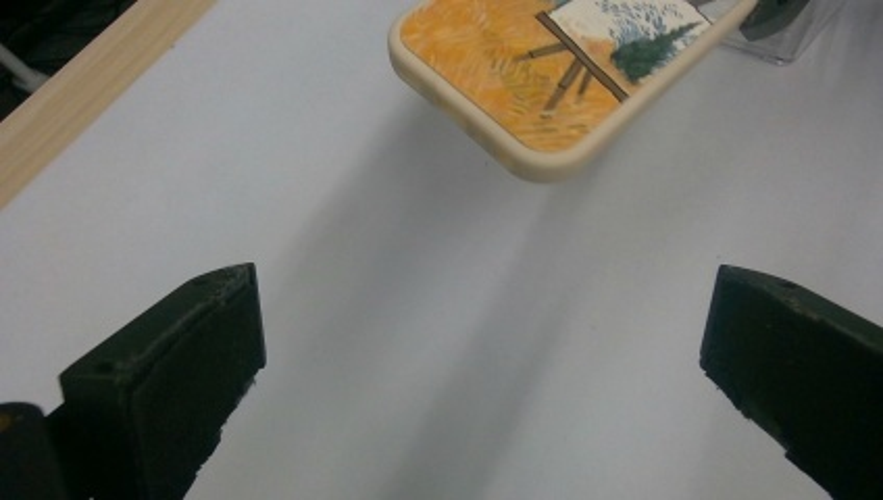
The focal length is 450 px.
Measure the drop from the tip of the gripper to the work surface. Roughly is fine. 112 mm
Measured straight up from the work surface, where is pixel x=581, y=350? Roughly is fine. 0 mm
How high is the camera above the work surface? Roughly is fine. 219 mm
